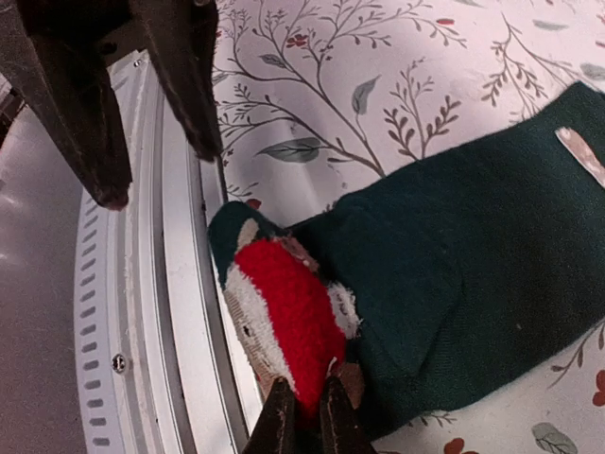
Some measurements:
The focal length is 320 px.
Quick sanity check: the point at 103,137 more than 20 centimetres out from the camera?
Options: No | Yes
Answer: No
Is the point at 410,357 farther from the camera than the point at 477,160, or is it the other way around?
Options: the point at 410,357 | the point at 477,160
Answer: the point at 477,160
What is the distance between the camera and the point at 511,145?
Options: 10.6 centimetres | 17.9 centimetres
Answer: 10.6 centimetres
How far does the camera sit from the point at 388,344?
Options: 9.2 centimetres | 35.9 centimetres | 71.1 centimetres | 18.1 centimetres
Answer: 9.2 centimetres
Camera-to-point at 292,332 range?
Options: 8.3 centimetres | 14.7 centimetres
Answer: 8.3 centimetres
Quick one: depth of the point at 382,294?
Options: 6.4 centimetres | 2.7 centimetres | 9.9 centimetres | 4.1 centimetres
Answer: 9.9 centimetres
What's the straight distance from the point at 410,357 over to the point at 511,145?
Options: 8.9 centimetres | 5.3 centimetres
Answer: 8.9 centimetres
